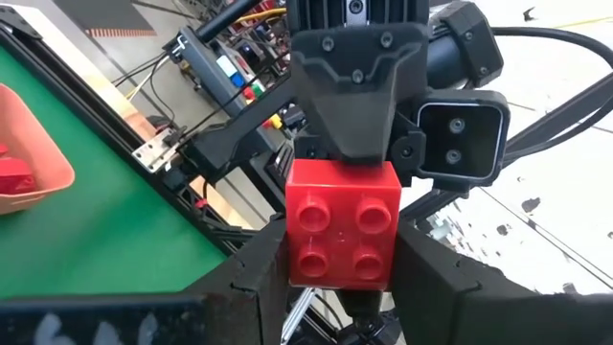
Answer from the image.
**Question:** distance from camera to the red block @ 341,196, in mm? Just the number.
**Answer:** 86

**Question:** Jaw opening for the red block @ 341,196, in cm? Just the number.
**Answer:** 3.1

